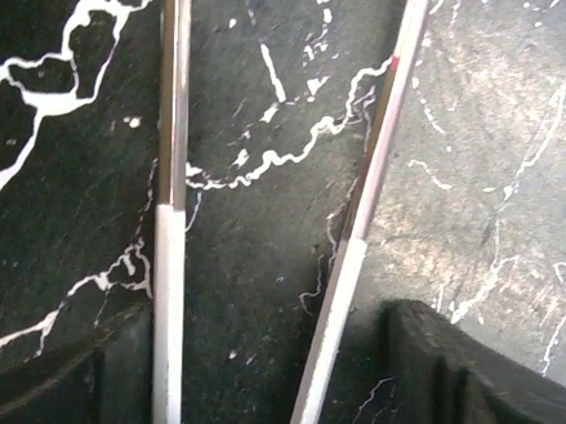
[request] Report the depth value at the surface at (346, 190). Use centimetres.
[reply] 15.5 cm
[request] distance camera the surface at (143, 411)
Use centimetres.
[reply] 13.0 cm
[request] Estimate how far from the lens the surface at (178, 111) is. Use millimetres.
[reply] 159 mm
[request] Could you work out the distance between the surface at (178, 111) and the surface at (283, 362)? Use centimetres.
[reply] 7.5 cm
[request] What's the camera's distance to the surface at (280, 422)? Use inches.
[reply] 5.9 in
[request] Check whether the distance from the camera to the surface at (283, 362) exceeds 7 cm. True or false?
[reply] true
